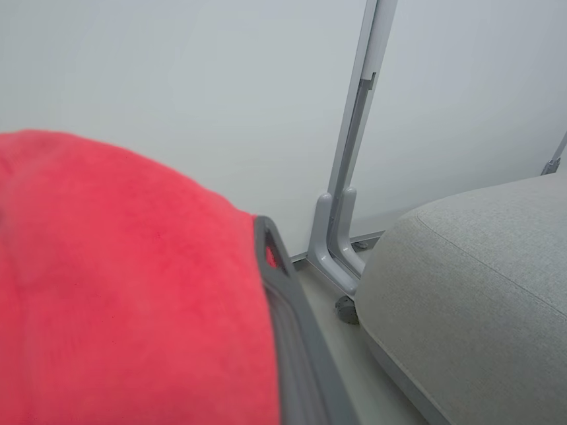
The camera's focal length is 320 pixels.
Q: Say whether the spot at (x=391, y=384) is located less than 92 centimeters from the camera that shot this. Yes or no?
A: Yes.
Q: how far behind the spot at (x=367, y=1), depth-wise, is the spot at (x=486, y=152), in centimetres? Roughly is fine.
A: 48
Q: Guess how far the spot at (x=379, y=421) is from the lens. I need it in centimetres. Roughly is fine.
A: 57
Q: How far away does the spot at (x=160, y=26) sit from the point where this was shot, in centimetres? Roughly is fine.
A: 40
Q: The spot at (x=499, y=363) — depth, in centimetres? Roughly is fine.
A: 39
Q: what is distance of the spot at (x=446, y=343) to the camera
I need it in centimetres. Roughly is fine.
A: 44
